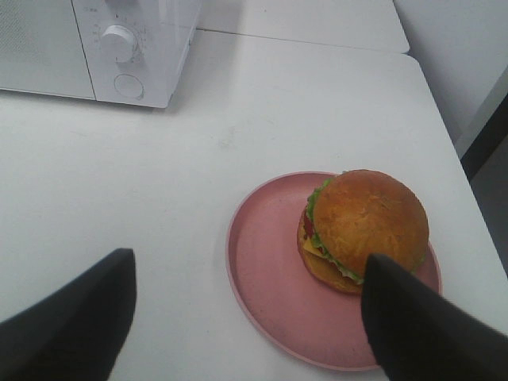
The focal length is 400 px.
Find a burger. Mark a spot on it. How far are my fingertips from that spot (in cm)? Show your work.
Where the fingertips would meet: pixel (255, 279), depth ~ 12.0 cm
Burger: pixel (365, 226), depth ~ 31.9 cm
Forward = object depth - fingertip depth = 31.9 - 12.0 = 19.9 cm
Right of the fingertips ~ 8.9 cm
Down from the fingertips ~ 0.9 cm
Distance = sqrt(forward**2 + right**2 + down**2) = sqrt(19.9**2 + 8.9**2 + 0.9**2) = 21.8 cm
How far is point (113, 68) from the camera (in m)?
0.48
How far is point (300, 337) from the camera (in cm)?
33.7
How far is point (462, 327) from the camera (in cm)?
8.3
